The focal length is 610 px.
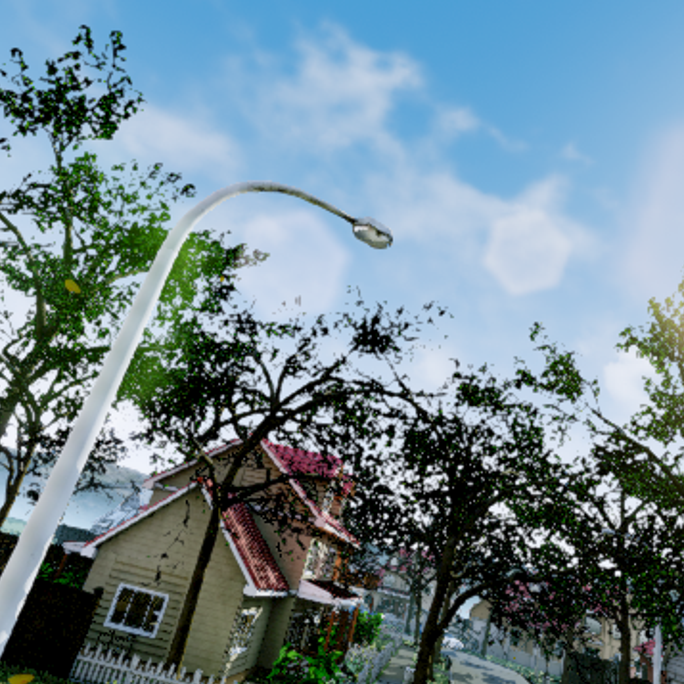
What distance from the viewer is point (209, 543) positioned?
2298 cm

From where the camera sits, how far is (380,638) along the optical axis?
2300 inches

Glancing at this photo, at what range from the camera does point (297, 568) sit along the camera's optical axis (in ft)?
97.9

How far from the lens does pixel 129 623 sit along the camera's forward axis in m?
25.8

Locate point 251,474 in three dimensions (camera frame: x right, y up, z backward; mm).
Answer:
(-3972, -6054, -31649)

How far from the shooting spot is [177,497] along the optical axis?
86.8 feet

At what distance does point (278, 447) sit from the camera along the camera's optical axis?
109ft

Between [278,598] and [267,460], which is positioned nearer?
[278,598]

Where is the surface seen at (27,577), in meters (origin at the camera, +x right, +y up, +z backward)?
(-2.39, -1.78, -5.53)

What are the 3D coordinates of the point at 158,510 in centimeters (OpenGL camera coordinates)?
(-691, -634, -2663)

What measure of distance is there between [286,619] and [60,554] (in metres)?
19.0

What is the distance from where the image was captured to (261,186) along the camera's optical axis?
7.10m

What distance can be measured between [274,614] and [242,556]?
218 inches

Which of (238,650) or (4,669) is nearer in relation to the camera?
(4,669)

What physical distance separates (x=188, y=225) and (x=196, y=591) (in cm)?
1876

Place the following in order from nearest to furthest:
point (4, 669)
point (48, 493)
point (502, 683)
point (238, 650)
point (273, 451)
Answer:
point (48, 493) < point (4, 669) < point (238, 650) < point (273, 451) < point (502, 683)

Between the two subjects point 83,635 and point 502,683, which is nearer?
point 83,635

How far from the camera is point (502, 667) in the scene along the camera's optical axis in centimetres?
6077

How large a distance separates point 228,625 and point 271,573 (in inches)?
128

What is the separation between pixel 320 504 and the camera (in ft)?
102

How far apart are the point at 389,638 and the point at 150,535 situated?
132 ft

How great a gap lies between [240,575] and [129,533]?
4786mm

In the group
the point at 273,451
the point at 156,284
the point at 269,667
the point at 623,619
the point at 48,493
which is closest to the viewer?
the point at 48,493
